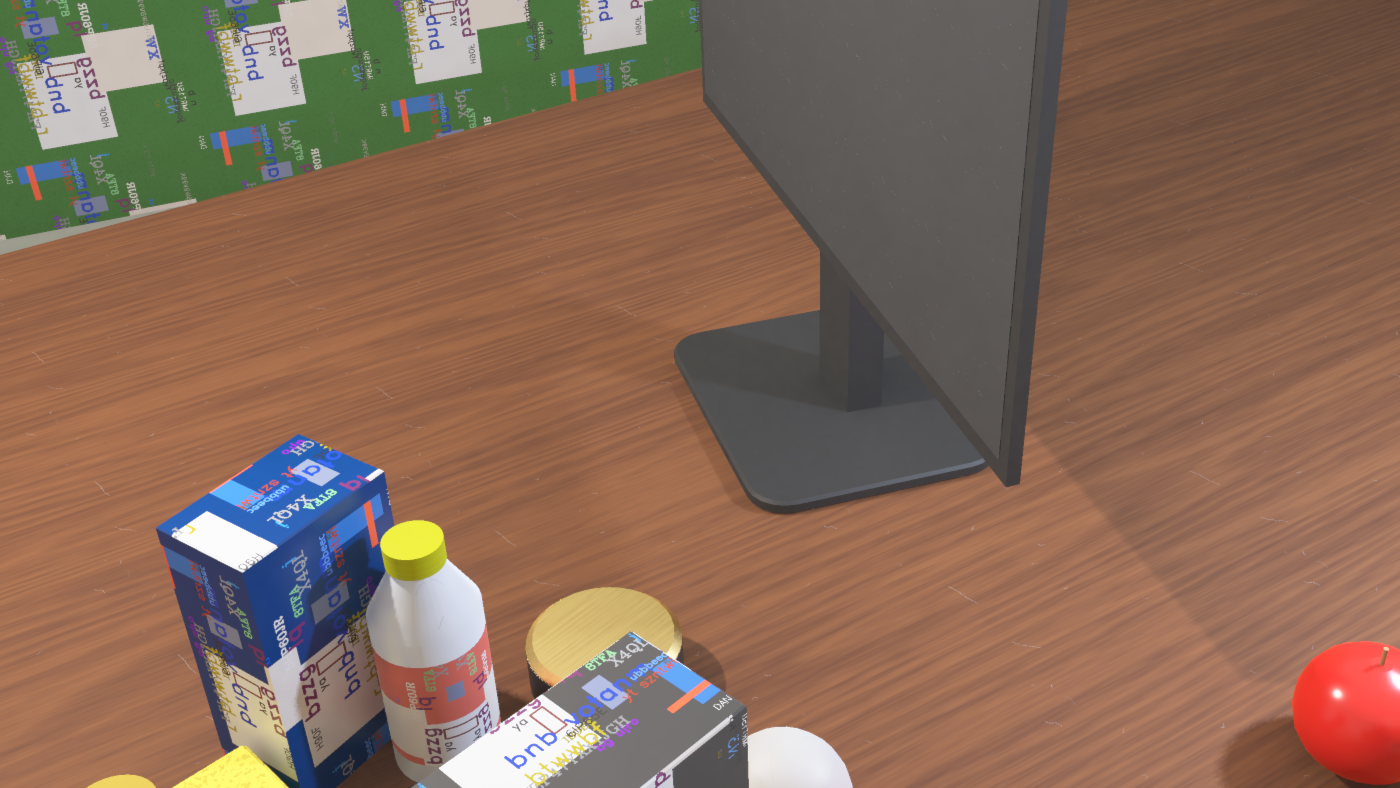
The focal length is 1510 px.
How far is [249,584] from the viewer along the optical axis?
68.5 cm

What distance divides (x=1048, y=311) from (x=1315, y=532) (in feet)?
0.963

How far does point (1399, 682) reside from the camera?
0.728 m

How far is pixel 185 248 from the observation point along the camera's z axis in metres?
1.292

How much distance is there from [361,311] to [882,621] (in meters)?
0.528

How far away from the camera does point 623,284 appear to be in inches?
47.68

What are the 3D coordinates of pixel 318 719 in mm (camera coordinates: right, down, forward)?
(-190, 162, 753)

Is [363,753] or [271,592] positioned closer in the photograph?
[271,592]

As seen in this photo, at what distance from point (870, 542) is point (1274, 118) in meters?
0.752

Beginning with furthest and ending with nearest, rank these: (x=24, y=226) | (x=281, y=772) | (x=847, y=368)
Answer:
(x=24, y=226), (x=847, y=368), (x=281, y=772)

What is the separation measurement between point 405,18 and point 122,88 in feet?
1.743

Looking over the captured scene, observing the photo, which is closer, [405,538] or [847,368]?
[405,538]

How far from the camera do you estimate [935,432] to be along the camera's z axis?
39.67 inches

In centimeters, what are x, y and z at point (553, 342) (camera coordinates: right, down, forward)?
(-11.0, -3.9, 114.1)

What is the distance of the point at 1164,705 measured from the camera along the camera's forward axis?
80.8 cm

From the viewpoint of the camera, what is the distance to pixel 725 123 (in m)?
1.155

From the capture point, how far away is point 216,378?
111.6 cm
